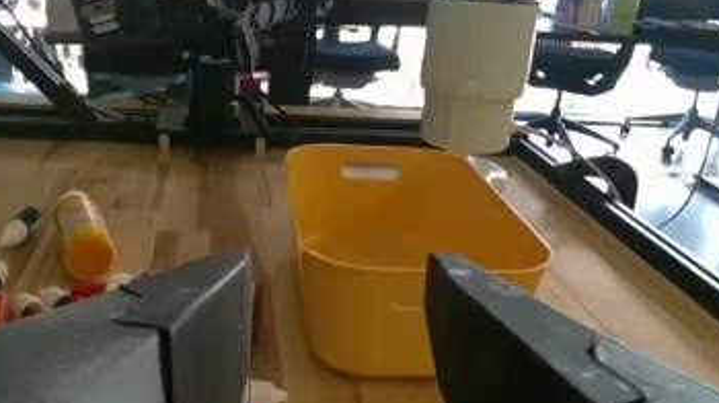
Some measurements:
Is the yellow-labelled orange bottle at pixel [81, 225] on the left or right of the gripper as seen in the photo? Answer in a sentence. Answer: With respect to the fingers, the yellow-labelled orange bottle at pixel [81, 225] is located on the left.
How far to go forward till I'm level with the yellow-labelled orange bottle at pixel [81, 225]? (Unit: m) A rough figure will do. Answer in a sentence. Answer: Depth-wise, along the approach, the yellow-labelled orange bottle at pixel [81, 225] lies in front of the fingers by 0.33 metres.
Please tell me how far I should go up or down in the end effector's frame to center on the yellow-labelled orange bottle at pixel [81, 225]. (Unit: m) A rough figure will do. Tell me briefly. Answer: You'd move 0.15 metres down.
